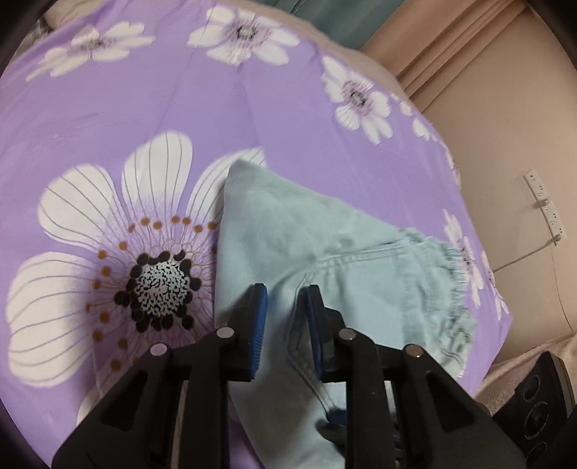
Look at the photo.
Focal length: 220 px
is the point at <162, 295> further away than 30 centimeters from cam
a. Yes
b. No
b
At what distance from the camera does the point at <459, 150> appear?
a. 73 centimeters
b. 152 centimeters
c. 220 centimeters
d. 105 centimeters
d
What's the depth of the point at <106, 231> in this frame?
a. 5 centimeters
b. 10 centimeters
b
